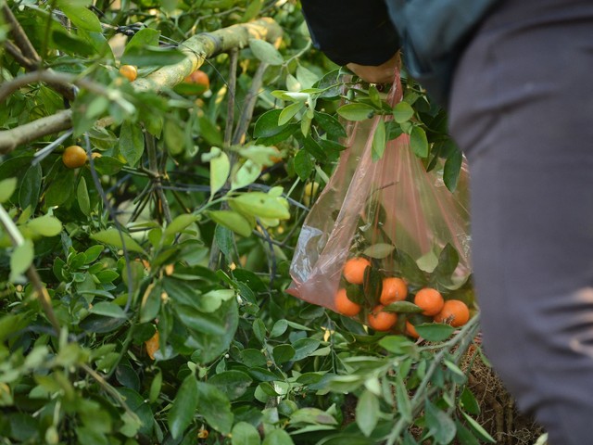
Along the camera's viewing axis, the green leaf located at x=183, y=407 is 1.51m out.
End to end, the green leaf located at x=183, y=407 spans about 0.08m.
